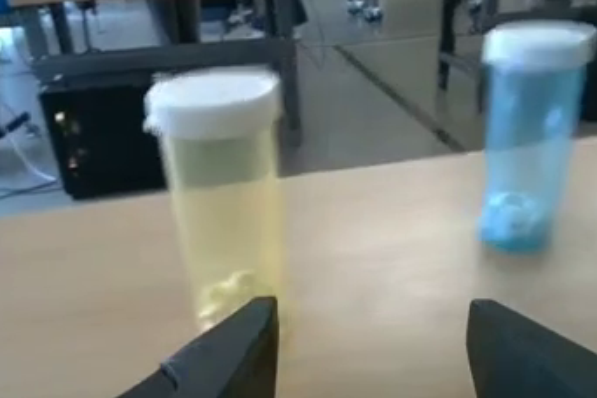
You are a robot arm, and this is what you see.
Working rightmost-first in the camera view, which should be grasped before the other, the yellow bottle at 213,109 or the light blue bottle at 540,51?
the light blue bottle
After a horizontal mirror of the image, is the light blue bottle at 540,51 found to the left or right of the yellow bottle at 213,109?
left
